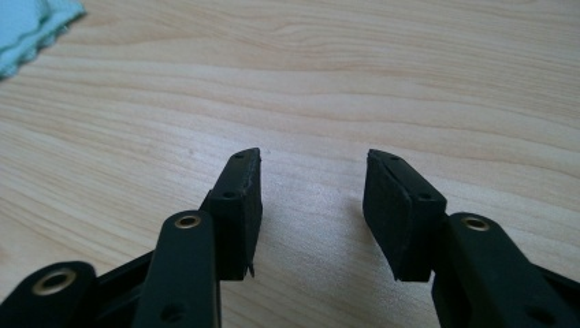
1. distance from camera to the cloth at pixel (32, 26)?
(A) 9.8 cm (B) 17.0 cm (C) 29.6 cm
(B) 17.0 cm
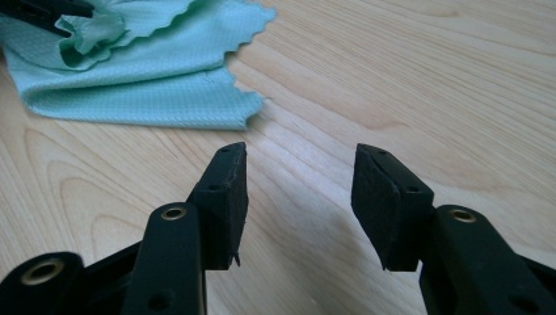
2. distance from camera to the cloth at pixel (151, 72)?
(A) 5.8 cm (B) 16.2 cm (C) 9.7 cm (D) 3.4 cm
(B) 16.2 cm
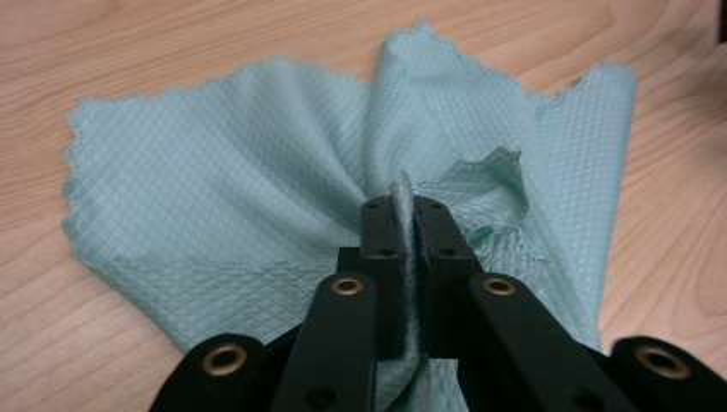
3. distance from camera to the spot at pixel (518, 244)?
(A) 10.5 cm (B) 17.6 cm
(A) 10.5 cm
